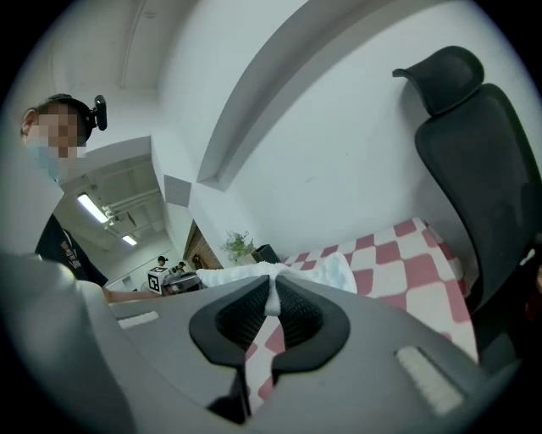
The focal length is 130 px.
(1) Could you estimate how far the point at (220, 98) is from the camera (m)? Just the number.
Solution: 0.399
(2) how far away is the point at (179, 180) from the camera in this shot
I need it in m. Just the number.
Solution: 0.744
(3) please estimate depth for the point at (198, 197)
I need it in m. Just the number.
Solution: 0.782
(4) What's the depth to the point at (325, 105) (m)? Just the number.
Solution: 0.346
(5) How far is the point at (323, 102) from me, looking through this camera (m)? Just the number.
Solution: 0.345
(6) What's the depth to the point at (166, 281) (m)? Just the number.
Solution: 0.294
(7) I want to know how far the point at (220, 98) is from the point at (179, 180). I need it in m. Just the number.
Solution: 0.595
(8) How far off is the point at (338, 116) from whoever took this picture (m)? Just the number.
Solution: 0.341
